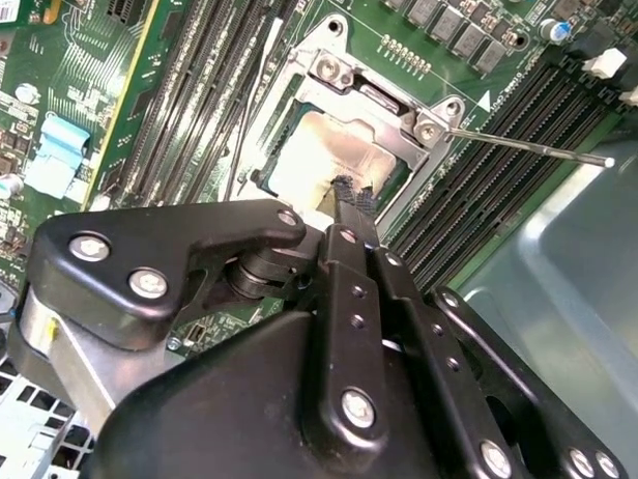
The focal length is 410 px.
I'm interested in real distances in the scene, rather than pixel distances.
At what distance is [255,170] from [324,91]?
0.043 m

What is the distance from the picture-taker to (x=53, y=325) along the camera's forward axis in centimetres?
7.0

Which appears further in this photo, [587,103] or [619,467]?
[587,103]

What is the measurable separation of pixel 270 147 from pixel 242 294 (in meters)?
0.080

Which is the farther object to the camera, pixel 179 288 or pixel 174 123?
pixel 174 123

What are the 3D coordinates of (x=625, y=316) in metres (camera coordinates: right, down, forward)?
(0.101, 0.025, 0.136)

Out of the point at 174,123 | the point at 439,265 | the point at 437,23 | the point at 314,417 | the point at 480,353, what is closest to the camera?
the point at 314,417

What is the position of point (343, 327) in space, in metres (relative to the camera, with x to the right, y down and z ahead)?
(0.005, 0.017, 0.079)

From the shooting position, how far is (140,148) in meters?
0.168

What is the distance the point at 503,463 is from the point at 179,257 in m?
0.067

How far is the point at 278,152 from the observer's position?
168 mm

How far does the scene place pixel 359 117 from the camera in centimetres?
15.9

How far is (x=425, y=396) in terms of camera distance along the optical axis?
0.259 feet

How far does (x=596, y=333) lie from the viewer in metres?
0.141

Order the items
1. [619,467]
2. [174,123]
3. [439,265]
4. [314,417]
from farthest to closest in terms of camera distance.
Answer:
[439,265]
[174,123]
[619,467]
[314,417]

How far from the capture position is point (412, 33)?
15.0 cm

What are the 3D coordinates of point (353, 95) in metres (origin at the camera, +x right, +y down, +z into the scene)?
(0.013, -0.054, 0.155)

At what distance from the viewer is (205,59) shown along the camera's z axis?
152mm

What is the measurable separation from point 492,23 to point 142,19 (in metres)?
0.127

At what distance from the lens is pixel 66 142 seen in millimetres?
164

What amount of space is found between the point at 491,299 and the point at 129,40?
0.186 meters

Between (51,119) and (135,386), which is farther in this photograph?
(51,119)

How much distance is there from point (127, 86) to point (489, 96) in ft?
0.434
